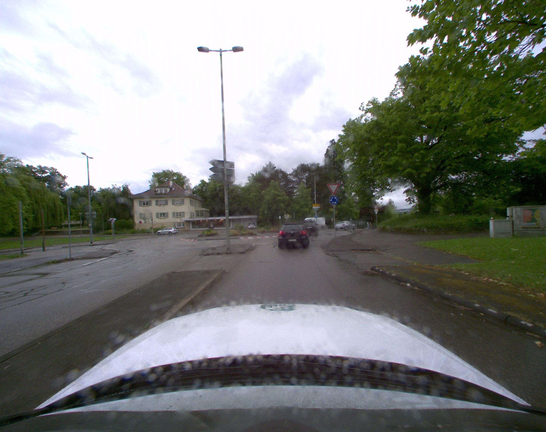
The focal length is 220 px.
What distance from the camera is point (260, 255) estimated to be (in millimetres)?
10056

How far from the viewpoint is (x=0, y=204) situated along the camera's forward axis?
3274 cm

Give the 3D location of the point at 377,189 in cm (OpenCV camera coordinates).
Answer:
(995, -246, 2100)

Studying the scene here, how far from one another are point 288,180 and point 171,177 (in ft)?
132

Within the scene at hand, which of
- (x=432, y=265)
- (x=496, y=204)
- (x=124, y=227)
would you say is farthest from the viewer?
(x=124, y=227)

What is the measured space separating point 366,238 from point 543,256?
9.38 meters

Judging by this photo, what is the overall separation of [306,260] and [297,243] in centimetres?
340

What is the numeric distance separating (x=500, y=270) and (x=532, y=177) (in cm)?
2064

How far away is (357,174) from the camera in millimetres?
24526

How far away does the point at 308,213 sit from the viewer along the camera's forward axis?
5205 centimetres

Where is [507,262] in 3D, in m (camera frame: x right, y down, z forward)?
(6.43, 1.26, 5.96)

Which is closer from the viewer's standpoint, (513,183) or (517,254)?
(517,254)

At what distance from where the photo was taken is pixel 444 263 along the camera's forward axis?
6.72m

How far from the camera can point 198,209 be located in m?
62.4

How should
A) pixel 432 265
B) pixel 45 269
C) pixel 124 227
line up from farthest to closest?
pixel 124 227 > pixel 45 269 > pixel 432 265

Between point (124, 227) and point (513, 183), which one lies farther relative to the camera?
point (124, 227)

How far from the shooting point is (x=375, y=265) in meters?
6.65

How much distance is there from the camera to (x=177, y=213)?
56.7 meters

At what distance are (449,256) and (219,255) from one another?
9.39 m

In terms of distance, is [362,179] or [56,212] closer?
[362,179]

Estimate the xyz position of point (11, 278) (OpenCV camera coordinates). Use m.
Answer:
(-9.63, 2.27, 8.12)

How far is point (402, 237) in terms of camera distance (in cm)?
1441

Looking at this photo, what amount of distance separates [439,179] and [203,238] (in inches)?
1024
